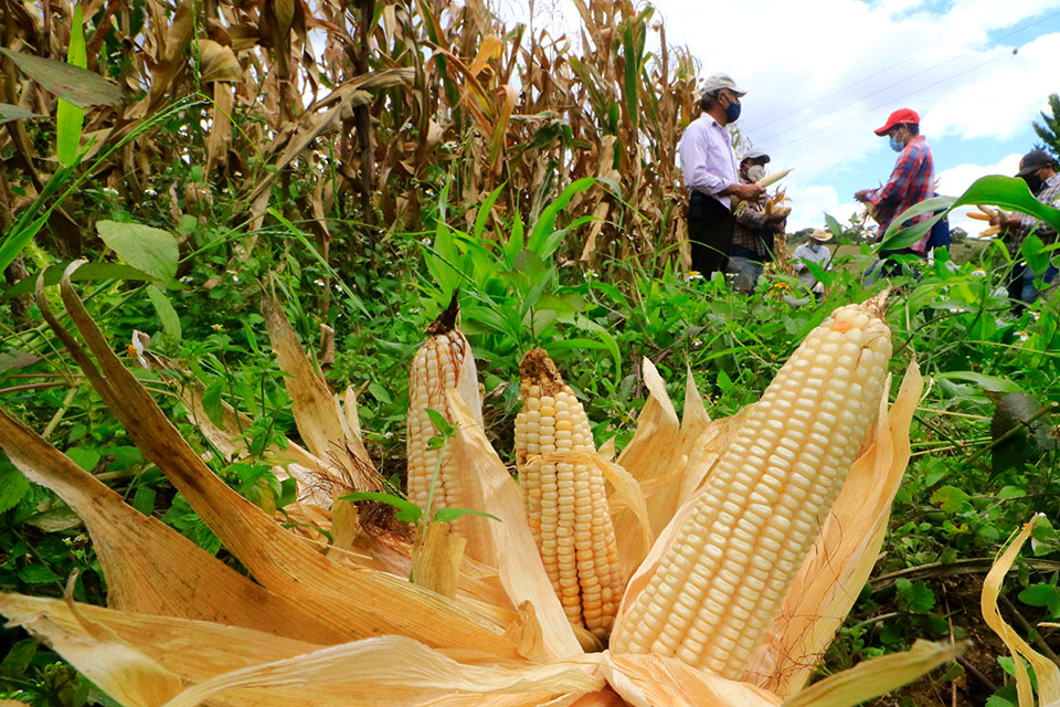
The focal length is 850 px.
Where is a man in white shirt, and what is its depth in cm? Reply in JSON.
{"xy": [712, 173], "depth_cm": 450.9}
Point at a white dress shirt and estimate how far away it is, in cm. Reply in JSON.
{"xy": [708, 158], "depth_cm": 454.9}
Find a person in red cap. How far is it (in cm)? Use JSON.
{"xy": [902, 178], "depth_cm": 497.3}
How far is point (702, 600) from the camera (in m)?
1.19
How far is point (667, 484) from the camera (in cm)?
139.4
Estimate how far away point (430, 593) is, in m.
1.10
